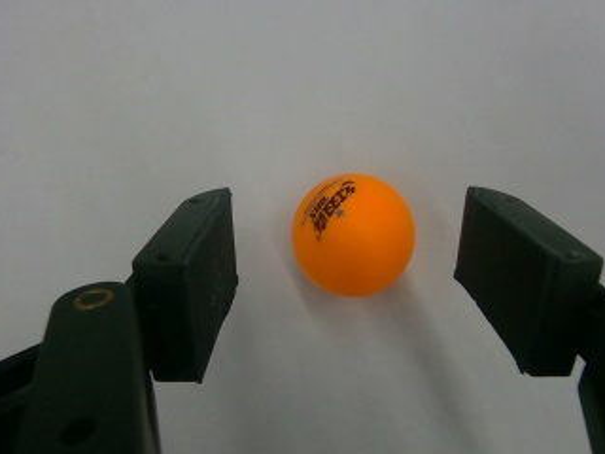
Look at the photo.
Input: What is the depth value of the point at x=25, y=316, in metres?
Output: 0.162 metres.
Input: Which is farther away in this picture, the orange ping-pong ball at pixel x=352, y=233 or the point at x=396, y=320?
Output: The point at x=396, y=320.
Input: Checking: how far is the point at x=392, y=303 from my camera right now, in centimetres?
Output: 15.2 centimetres.
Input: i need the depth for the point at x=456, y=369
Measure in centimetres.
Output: 14.5 centimetres.
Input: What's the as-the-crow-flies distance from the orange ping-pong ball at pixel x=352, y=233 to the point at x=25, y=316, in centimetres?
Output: 13.2 centimetres.
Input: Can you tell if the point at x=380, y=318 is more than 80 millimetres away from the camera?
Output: Yes.
